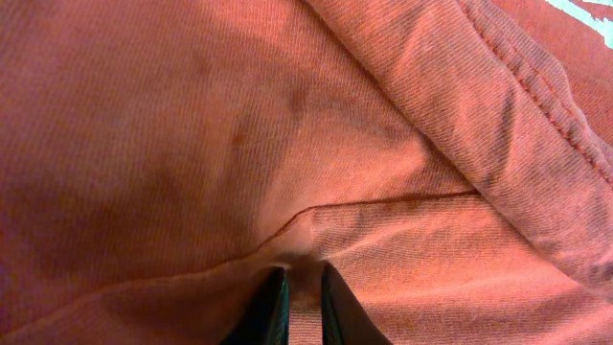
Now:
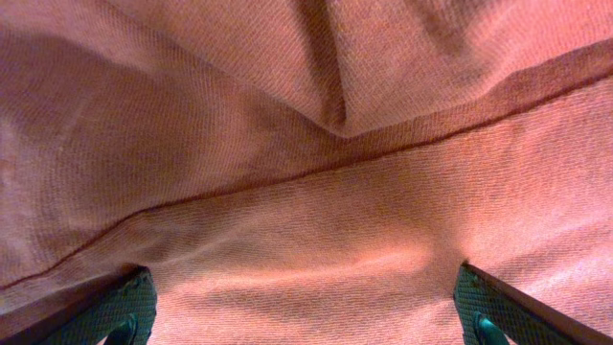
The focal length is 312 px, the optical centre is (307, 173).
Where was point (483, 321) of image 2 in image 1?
on the gripper
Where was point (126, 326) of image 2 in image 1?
on the gripper
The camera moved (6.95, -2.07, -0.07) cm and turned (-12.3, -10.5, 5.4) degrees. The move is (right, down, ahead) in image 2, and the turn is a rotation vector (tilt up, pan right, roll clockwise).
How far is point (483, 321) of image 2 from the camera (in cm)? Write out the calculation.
Same point in image 1: it moves with the camera, so can't triangulate
Estimated depth ≈ 8.2 cm
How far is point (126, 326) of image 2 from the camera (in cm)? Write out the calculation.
Same point in image 1: it moves with the camera, so can't triangulate
Estimated depth ≈ 8.2 cm
